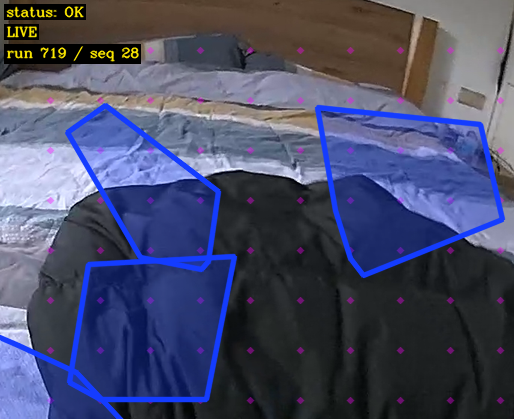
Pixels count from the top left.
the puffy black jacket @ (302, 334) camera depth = 12.5 in
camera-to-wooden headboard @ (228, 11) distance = 71.6 in
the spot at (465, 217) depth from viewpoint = 40.2 in
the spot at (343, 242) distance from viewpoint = 15.3 in
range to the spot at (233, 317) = 12.5 in
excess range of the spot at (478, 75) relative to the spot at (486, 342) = 70.2 in
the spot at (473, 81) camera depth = 84.5 in
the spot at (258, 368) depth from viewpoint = 11.6 in
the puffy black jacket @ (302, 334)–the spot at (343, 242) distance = 4.0 in
